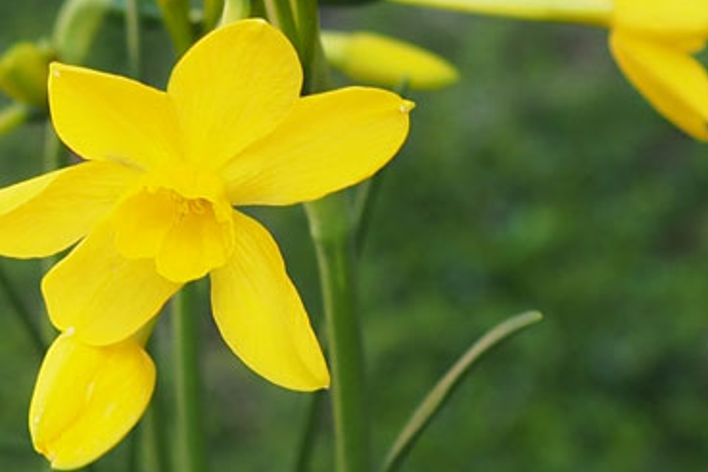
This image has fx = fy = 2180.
**Give me the range from the camera to the flower stalk seen at (503, 0). Report lengths in mm. Roughly is fine. Answer in a sentence.**
The flower stalk seen at (503, 0) is at a depth of 155 mm.

**How far away from the viewer does the point at (35, 85) sit? Report lengths in mm. Roughly is fine. Answer in a sentence.**
Looking through the camera, the point at (35, 85) is about 150 mm away.

**need distance the flower stalk seen at (503, 0) to the drooping yellow flower seen at (177, 219)
Report lengths in mm. Roughly is fine. Answer in a sentence.**
Taking depth into account, the flower stalk seen at (503, 0) and the drooping yellow flower seen at (177, 219) are 37 mm apart.

**For this image, is the drooping yellow flower seen at (177, 219) less than 230 mm away from the camera?**
yep

**camera to the point at (261, 179) distance pls
Report lengths in mm. Roughly is fine. Answer in a sentence.**
The camera sees the point at (261, 179) at a depth of 130 mm.

**Say which is nearer to the lens: the point at (298, 162) or the point at (651, 70). Answer in a sentence.**
Comparing how far the point at (298, 162) and the point at (651, 70) are from the camera, the nearer is the point at (298, 162).

